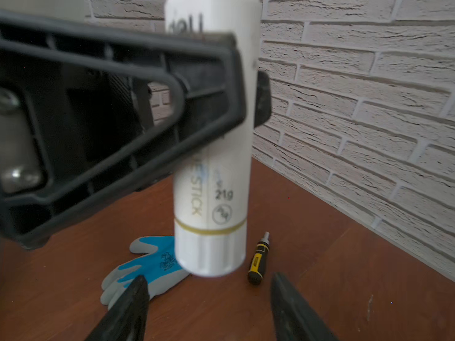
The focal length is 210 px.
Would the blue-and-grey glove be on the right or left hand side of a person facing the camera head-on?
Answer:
Right
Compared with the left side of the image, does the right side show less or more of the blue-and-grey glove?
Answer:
Less
